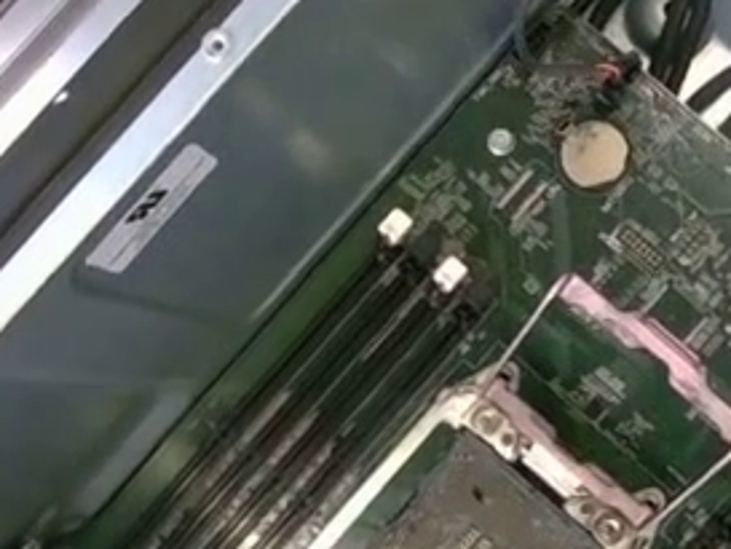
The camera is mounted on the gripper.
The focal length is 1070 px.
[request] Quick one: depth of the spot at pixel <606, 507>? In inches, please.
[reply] 11.4
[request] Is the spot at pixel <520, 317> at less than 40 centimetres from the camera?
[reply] yes
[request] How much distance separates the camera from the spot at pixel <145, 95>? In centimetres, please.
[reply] 17.5
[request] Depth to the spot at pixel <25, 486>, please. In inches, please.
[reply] 10.9
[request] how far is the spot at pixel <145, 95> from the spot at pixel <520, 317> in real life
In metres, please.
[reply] 0.160
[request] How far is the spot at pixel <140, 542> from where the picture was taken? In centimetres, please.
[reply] 31.8
